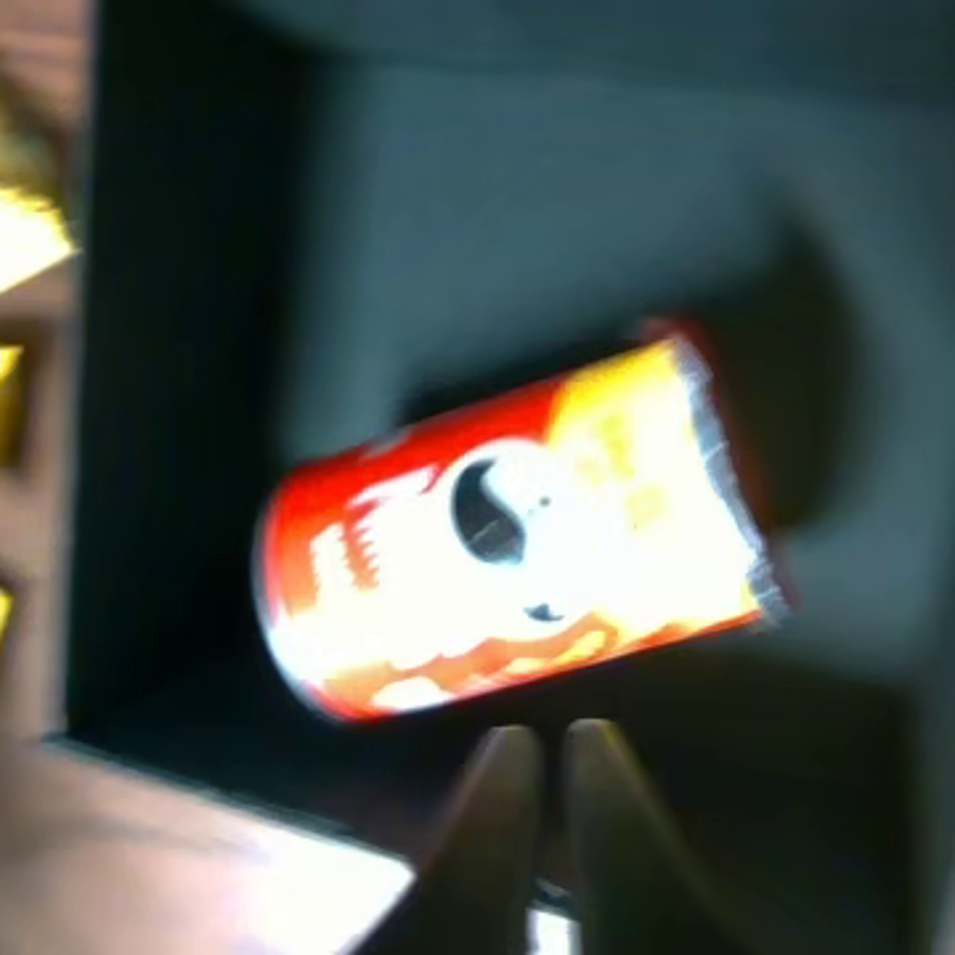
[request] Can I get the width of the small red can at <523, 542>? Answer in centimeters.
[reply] 5.7 centimeters
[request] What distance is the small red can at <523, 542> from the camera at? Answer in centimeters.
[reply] 16.6 centimeters
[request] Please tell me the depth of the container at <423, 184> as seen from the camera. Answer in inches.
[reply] 9.3 inches
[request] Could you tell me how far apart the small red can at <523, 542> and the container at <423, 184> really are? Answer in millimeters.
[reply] 120 millimeters
